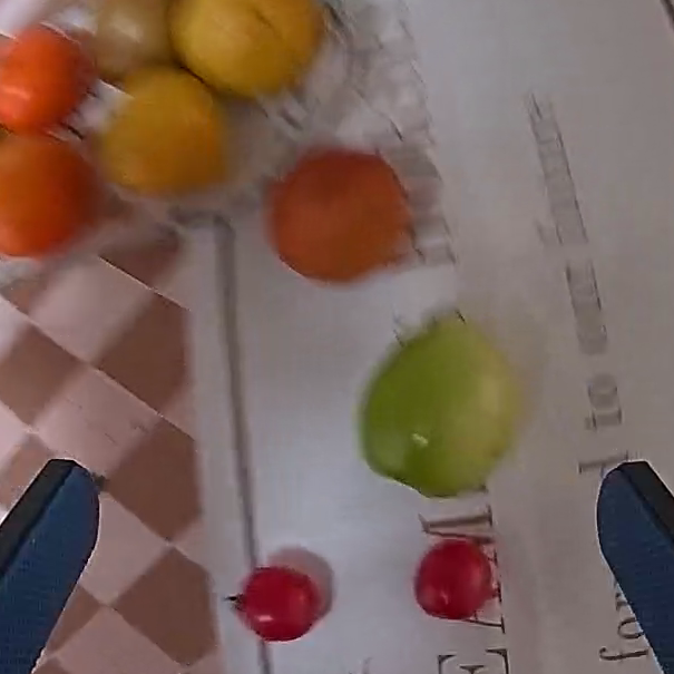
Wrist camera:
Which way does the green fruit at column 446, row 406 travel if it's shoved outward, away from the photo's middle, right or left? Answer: right
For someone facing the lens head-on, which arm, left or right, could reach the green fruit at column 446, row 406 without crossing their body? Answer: left
